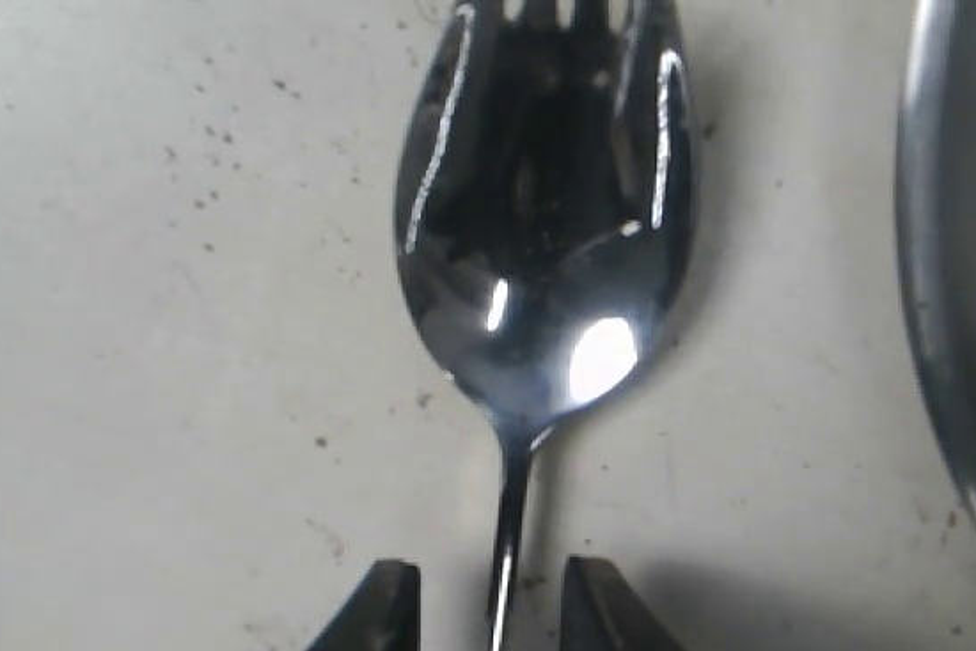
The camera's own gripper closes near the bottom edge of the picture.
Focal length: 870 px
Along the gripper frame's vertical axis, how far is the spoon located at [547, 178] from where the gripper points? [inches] 2.3 inches up.
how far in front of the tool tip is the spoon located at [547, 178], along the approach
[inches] 0.3 inches.
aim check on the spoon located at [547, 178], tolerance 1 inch No.
